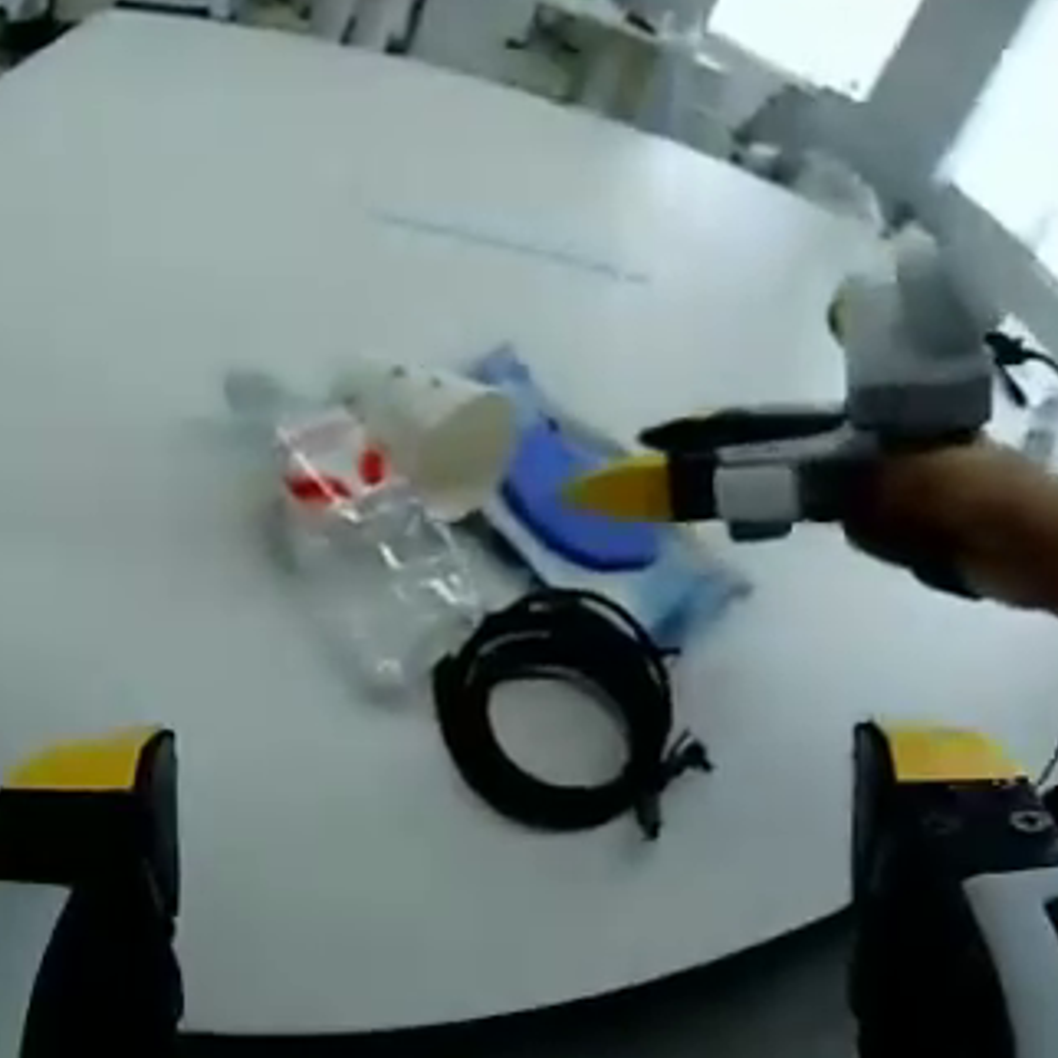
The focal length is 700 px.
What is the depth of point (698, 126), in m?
2.98
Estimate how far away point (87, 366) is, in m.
0.34
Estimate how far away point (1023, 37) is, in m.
1.84
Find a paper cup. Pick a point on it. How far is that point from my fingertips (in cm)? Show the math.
Where the fingertips would meet: pixel (480, 710), depth ≈ 12.4 cm
Paper cup: pixel (441, 425), depth ≈ 30.8 cm
Ahead = object depth - fingertip depth = 30.8 - 12.4 = 18.4 cm
Right of the fingertips ≈ -2.0 cm
Down from the fingertips ≈ -5.8 cm
Total distance = √(ahead² + right² + down²) = √(18.4² + (-2.0)² + (-5.8)²) = 19.4 cm
